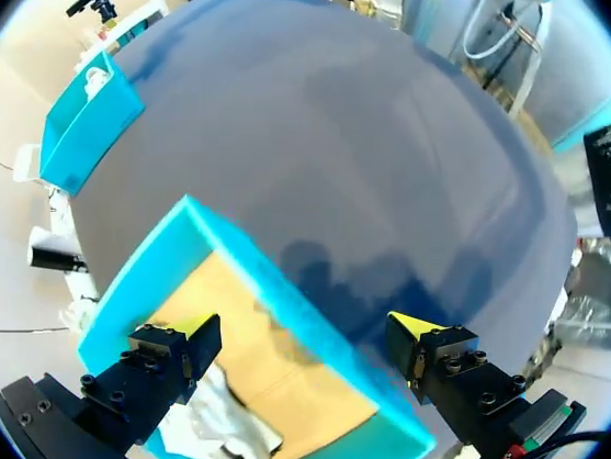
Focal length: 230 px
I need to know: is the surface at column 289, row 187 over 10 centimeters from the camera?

yes

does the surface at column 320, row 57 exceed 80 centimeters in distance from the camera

no

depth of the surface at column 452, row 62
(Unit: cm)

62.3 centimeters

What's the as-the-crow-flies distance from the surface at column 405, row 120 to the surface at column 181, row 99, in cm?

46.1 centimeters

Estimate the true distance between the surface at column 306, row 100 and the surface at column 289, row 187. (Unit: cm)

17.4 centimeters

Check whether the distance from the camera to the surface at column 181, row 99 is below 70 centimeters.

yes

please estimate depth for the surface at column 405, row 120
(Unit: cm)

35.6 centimeters

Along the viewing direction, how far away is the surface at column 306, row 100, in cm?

37.2 centimeters

